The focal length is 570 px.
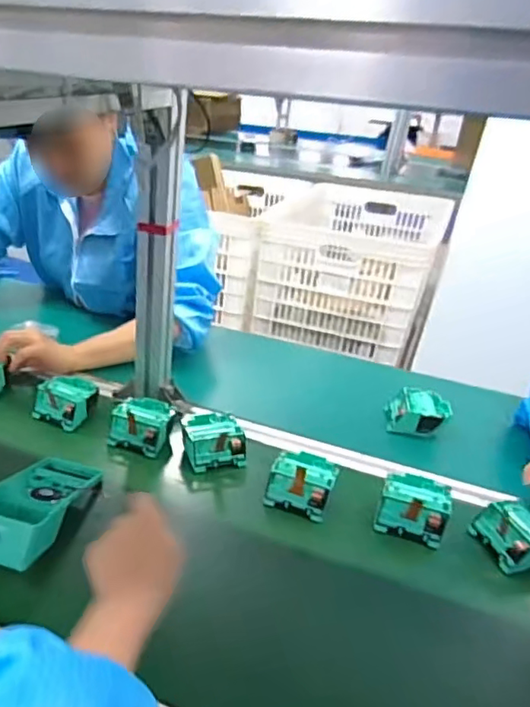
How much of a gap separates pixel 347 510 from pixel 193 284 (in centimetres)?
43.0

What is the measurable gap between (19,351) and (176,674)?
1.678ft

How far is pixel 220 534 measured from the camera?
66.6 centimetres

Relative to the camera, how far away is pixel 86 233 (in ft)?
3.343

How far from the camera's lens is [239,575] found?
65.0 cm

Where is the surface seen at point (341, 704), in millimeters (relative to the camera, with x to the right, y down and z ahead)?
(83, 377, 579)

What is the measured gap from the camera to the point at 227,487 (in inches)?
27.82

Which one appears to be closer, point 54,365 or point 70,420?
point 70,420

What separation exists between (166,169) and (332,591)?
51.1 centimetres

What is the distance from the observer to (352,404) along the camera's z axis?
0.964 m

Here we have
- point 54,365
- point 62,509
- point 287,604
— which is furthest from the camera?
point 54,365

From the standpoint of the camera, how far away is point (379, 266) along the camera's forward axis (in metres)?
1.561

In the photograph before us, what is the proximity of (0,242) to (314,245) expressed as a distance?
2.720 feet

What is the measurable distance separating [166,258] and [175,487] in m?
0.292

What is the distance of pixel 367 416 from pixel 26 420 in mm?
515

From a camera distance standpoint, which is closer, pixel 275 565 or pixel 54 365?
pixel 275 565

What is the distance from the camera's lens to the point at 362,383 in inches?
39.70

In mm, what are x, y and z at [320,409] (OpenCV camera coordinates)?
(88, 100, 976)

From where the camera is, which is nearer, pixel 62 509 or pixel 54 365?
pixel 62 509

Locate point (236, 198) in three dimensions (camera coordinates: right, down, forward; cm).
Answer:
(-11.6, -52.6, 212.6)

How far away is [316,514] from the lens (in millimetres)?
657

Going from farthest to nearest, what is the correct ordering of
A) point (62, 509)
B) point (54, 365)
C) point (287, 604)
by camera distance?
1. point (54, 365)
2. point (287, 604)
3. point (62, 509)

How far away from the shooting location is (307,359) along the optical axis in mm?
1110
